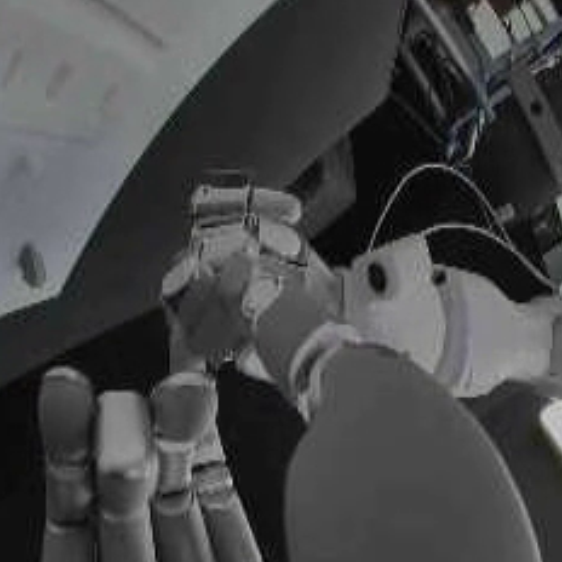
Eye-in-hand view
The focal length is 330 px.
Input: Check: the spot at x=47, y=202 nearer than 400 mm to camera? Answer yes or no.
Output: Yes
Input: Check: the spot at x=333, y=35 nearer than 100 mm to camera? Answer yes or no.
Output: No
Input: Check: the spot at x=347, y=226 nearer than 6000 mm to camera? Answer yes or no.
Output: Yes
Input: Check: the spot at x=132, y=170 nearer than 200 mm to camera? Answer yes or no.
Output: No
